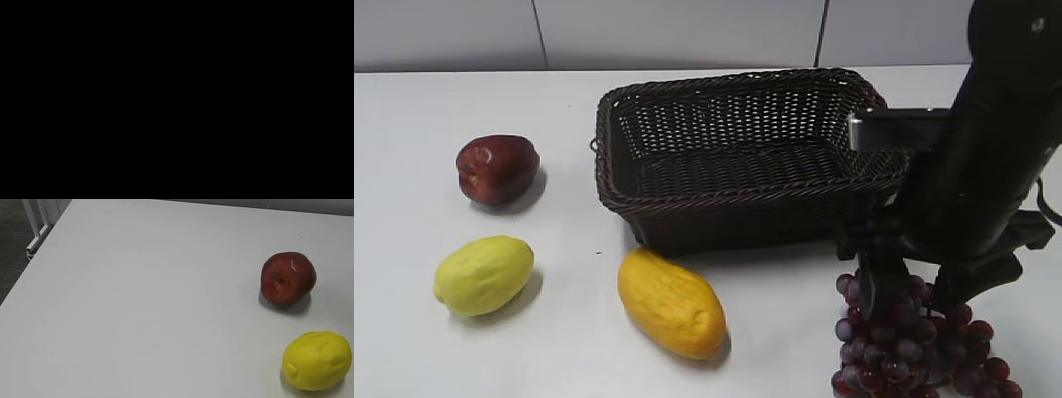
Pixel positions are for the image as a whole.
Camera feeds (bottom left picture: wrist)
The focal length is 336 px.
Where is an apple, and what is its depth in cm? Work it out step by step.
Position in the image: (288, 279)
Endpoints: (288, 252), (288, 305)
Apparent size = 305 - 252 = 53 px
Physical size ≈ 6.6 cm
Depth = focal length · physical size / apparent size = 336 · 6.6 / 53 = 41.8 cm
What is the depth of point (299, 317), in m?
0.440
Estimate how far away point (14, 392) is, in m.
0.375
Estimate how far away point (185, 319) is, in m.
0.438
